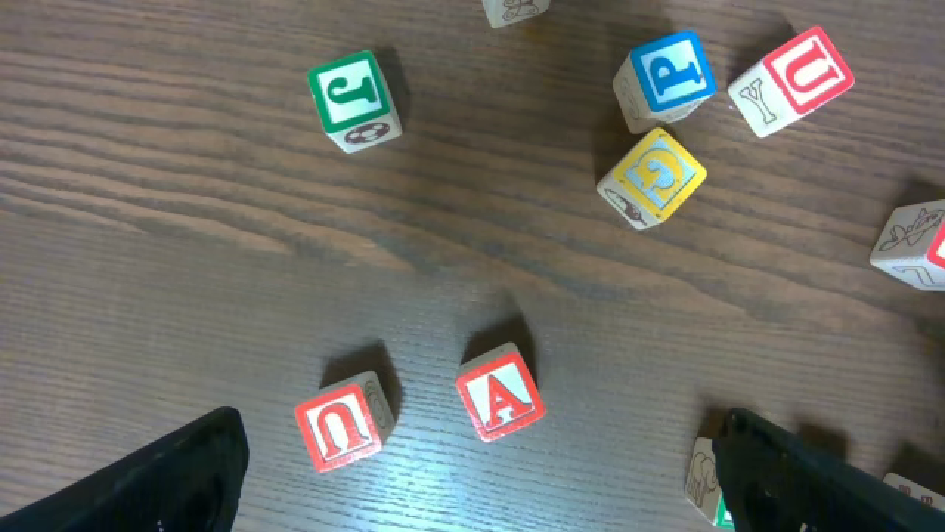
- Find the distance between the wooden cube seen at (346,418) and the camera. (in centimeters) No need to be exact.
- About 20 cm
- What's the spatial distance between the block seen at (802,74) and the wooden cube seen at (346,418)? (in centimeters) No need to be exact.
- About 24 cm
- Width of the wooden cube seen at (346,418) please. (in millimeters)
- About 37 mm
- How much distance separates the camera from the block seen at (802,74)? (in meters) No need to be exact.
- About 0.20 m
